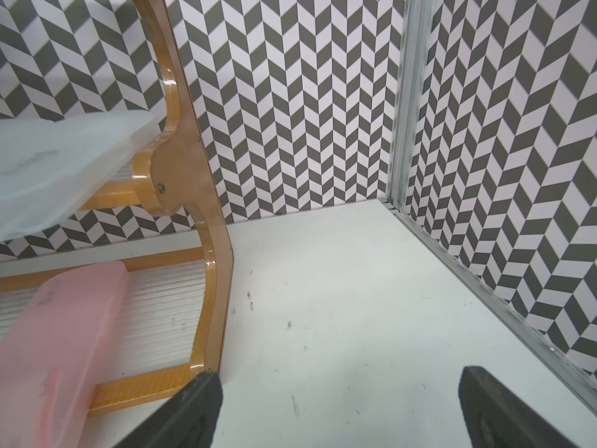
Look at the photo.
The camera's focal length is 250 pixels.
Comparing how far the spot at pixel 353,164 and the spot at pixel 284,112 are from the camera, the farther is the spot at pixel 353,164.
The offset in depth of the spot at pixel 301,199 relative to the spot at pixel 190,135 is 27.5 cm.
From the lens, the spot at pixel 534,87 is about 24.9 cm away.
The spot at pixel 504,324 has a depth from the camera of 24.7 cm.
Taking depth into account, the spot at pixel 190,135 and the spot at pixel 353,164 are 34.3 cm apart.
